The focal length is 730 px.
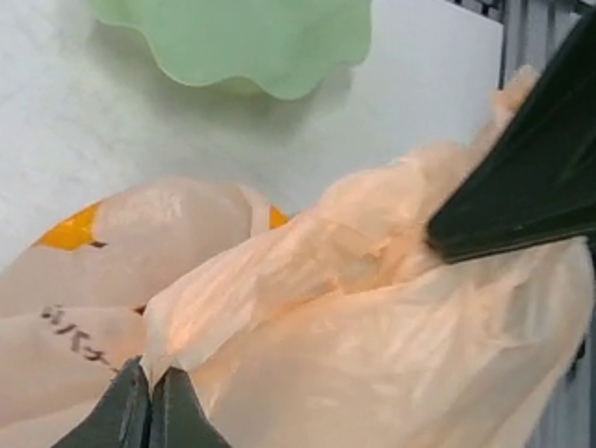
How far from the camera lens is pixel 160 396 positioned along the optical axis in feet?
0.38

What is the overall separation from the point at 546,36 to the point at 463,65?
11.8cm

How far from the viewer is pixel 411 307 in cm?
19.0

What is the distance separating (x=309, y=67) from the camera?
22.96 inches

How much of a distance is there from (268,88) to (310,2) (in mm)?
107

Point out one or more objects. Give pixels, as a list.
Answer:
- peach film (340, 335)

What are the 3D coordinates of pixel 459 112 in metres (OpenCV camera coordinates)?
(0.136, -0.094, 0.663)

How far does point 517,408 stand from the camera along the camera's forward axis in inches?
7.86

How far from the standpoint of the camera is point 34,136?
49.4cm

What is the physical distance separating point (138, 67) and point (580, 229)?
431 mm

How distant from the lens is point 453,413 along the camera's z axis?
0.616 ft

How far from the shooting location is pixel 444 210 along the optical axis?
206 mm

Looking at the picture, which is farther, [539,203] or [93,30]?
[93,30]

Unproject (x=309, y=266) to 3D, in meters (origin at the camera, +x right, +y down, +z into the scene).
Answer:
(0.002, 0.011, 0.183)

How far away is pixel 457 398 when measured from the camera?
186 mm

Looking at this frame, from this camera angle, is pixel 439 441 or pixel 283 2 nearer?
pixel 439 441

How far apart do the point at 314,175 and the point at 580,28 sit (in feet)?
1.19
